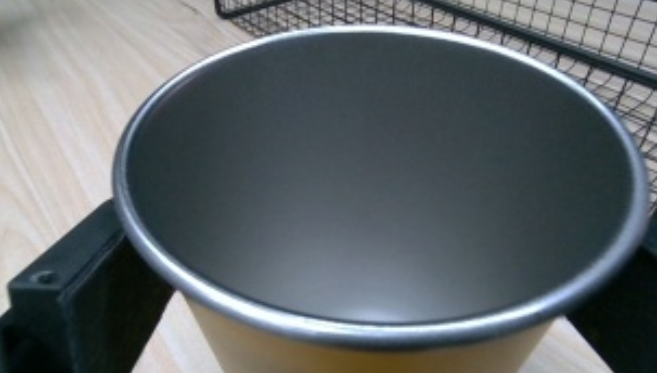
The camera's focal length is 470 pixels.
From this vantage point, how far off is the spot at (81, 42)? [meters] roughly 0.387 m
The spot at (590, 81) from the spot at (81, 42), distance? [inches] roughly 15.5 in
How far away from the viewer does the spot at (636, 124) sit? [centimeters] roughly 27.9 cm
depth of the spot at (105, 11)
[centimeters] roughly 44.0 cm
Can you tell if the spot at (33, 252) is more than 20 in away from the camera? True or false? false
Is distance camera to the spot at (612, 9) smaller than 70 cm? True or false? true
